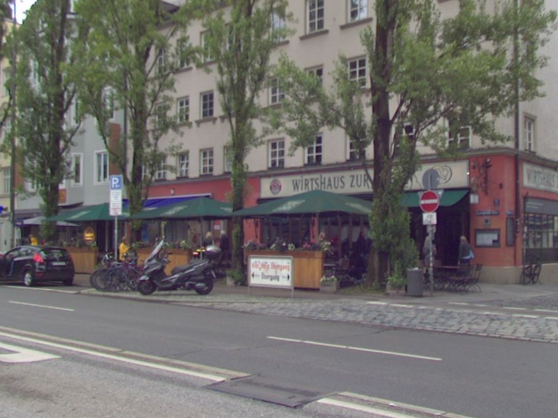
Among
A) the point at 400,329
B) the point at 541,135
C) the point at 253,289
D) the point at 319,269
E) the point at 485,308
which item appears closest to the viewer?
the point at 400,329

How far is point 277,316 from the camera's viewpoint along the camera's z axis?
13.7 metres

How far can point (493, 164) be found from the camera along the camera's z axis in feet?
74.4

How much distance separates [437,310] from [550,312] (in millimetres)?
2389

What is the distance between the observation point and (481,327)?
36.7ft

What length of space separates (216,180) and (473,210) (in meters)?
14.1

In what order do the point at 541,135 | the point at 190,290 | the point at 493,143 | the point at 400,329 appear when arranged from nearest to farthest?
the point at 400,329 → the point at 190,290 → the point at 493,143 → the point at 541,135

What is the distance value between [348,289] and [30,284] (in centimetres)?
1095

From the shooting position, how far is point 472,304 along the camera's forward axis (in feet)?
51.5

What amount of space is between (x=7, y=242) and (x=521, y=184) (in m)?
20.7

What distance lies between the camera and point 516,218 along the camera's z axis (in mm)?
22972

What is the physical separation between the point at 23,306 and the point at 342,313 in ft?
25.6

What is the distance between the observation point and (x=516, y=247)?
75.1ft

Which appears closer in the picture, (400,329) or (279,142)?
(400,329)

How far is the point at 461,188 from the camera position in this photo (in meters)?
23.5

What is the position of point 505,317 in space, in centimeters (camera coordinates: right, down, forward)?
(449, 209, 1246)

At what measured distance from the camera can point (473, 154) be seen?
23.1 metres

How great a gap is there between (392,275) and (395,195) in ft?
7.71

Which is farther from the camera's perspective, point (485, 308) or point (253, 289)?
point (253, 289)

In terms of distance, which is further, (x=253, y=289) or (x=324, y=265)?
(x=253, y=289)

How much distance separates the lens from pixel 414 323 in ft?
39.2

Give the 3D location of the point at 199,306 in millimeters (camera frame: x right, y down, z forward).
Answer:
(-1974, 2379, 15938)

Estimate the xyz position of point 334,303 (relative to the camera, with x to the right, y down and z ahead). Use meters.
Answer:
(1.37, 2.24, 15.31)
